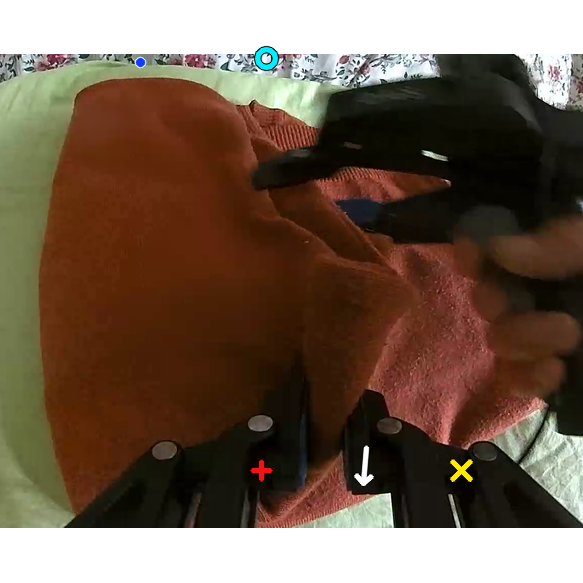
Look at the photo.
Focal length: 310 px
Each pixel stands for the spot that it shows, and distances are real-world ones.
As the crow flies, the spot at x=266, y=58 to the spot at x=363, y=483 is 37 centimetres.
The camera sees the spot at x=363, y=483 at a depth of 6 centimetres.
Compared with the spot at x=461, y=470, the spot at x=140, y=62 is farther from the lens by 18 centimetres.
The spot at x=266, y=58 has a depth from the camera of 28 centimetres.
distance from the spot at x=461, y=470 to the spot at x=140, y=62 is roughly 40 centimetres
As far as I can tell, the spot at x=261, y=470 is 7 centimetres from the camera.
